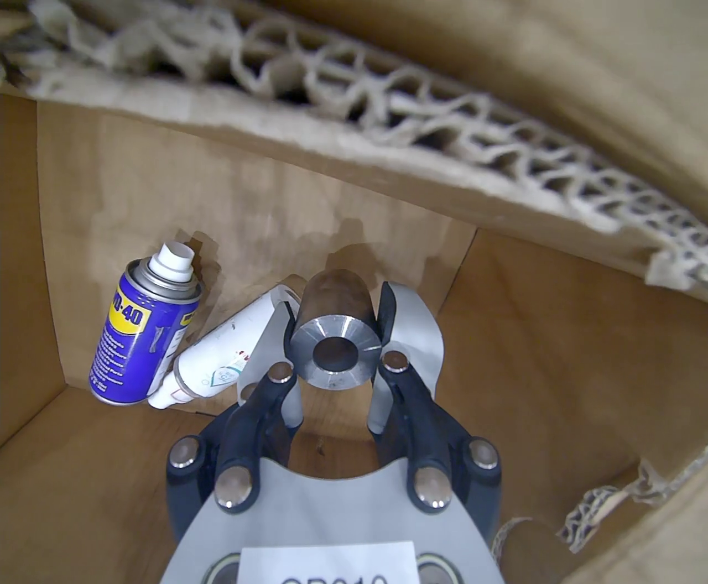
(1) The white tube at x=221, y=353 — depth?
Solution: 0.164 m
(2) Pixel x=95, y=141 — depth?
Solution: 0.147 m
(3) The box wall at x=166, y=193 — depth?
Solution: 0.160 m
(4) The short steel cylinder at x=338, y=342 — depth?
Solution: 0.103 m
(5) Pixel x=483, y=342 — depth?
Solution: 0.158 m
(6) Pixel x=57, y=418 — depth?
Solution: 0.188 m
